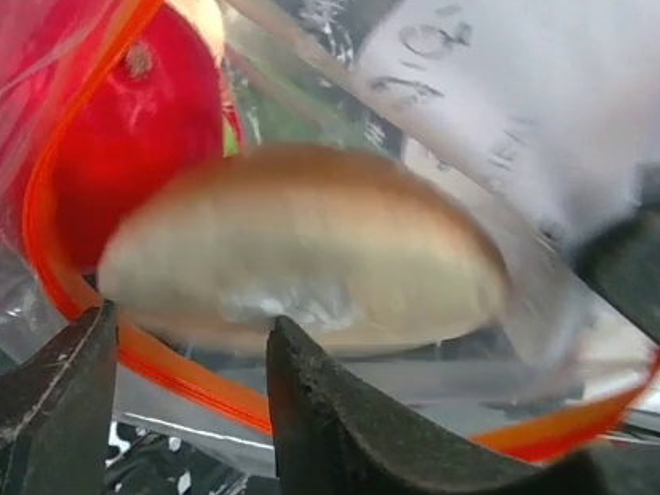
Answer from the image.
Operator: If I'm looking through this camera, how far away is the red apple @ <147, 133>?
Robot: Around 14.3 centimeters.
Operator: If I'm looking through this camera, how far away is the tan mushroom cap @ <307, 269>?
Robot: Around 13.6 centimeters.
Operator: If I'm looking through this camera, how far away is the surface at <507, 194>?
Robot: Around 11.2 centimeters.
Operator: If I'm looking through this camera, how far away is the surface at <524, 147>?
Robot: Around 10.9 centimeters.
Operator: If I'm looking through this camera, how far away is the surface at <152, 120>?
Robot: Around 14.3 centimeters.
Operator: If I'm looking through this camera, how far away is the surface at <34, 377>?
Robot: Around 9.8 centimeters.
